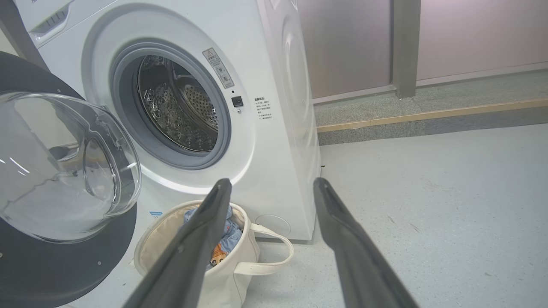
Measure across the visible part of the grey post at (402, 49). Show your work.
Real size ≈ 15.1 cm
Edges: (390, 49), (418, 49)
Apparent size = 418 - 390 = 28 px
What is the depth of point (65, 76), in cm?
52.3
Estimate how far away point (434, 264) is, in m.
0.513
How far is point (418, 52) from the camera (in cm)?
112.3
